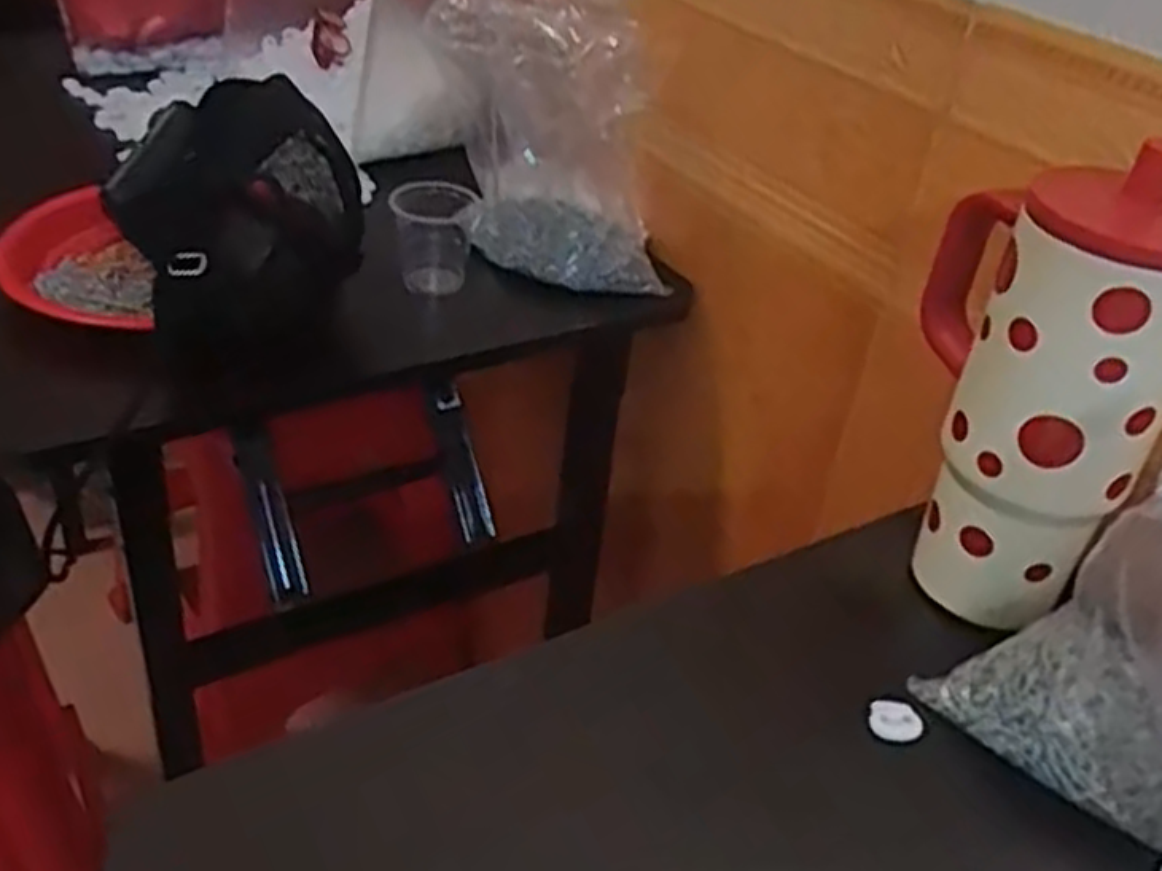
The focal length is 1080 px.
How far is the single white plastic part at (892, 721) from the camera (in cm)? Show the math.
Endpoints: (867, 722), (924, 722)
Physical size ~ 2.5 cm
Size in the image = 924 - 867 = 57 px
Depth = focal length * physical size / size in the image = 1080 * 2.5 / 57 = 47.4 cm
